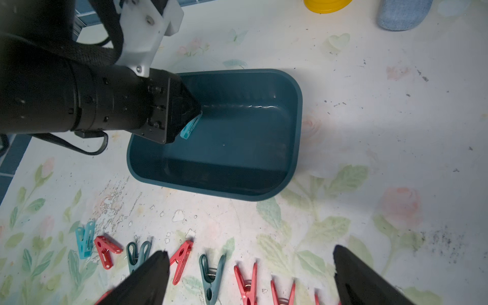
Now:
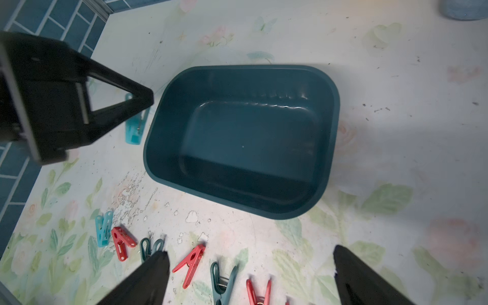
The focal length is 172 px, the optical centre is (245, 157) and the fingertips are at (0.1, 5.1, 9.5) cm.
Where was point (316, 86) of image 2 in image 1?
[283, 87]
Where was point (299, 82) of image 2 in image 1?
[269, 83]
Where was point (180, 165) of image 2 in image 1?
[164, 168]
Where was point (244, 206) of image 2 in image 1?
[228, 198]
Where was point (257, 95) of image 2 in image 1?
[234, 97]
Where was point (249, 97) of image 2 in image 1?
[227, 100]
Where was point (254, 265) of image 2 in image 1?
[240, 252]
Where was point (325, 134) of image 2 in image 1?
[293, 127]
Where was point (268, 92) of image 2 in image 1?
[243, 94]
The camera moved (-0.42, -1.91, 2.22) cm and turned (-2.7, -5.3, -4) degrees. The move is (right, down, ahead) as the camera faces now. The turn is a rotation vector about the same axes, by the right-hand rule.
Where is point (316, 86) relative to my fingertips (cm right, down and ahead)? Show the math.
Match in image 1: (283, 87)
Lens distortion: small
Without the rotation = (283, 87) rotated by (2.7, 5.3, 4) degrees = (306, 79)
Shift in x = 306 - 316 = -10 px
Pixels from centre = 306 - 245 = 61 px
Depth = (focal length × move right - pixels from centre × move ahead) / shift = (172 × (-0.42) - 61 × 2.22) / (-10) = (-72.24 - 135.42) / (-10) = -207.66 / (-10) = 20.8 cm
Right of the camera ≈ 8.5 cm
Down from the camera ≈ -8.0 cm
From the fingertips = (right, down, depth) - fingertips = (8.5, -8.0, 20.8) - (0.1, 5.1, 9.5) = (8.4, -13.1, 11.3) cm
Between the fingers? no
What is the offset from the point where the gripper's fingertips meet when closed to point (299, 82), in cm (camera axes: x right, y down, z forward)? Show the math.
Match in image 1: (269, 83)
Lens distortion: small
Without the rotation = (269, 83) rotated by (2.7, 5.3, 4) degrees = (292, 74)
Shift in y = 74 - 82 = -8 px, too small to triangulate
Depth ≈ 22.6 cm
Right of the camera ≈ 7.1 cm
Down from the camera ≈ -9.3 cm
From the fingertips = (right, down, depth) - fingertips = (7.1, -9.3, 22.6) - (0.1, 5.1, 9.5) = (7.0, -14.4, 13.1) cm
Between the fingers? no
